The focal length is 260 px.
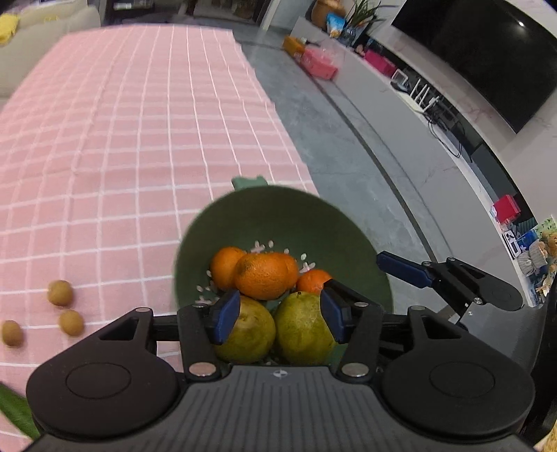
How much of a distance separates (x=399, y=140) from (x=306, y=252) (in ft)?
4.604

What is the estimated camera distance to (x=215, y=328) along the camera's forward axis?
9.5cm

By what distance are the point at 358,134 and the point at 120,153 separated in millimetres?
1386

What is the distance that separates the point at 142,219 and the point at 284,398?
262 mm

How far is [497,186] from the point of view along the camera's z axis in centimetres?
120.3

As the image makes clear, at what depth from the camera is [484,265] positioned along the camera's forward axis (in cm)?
98.9

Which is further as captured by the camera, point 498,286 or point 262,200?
point 262,200

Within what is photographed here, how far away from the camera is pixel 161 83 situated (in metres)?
0.397

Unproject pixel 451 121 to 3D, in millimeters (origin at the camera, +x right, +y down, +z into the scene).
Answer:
(1040, -687, 1215)

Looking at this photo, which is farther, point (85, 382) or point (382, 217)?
point (382, 217)

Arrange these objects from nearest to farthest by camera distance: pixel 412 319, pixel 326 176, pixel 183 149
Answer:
pixel 412 319 < pixel 183 149 < pixel 326 176

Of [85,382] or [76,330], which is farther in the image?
[76,330]

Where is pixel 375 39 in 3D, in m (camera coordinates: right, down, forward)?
(0.786, -1.613, 1.586)

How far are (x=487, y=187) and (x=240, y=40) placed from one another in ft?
7.079

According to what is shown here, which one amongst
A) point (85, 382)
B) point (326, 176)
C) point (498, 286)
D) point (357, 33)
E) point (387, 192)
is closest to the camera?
point (85, 382)

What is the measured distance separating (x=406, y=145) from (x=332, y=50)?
1079 mm

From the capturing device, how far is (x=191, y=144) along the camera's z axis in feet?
1.114

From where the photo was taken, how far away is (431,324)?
0.265 feet

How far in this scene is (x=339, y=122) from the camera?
1.394 metres

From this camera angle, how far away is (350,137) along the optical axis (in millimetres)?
1337

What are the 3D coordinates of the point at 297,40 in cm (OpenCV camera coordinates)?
(15.3, -170.7, 181.6)

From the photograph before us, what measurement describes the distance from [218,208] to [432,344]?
18.8 centimetres

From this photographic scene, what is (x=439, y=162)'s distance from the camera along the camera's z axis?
1.162m
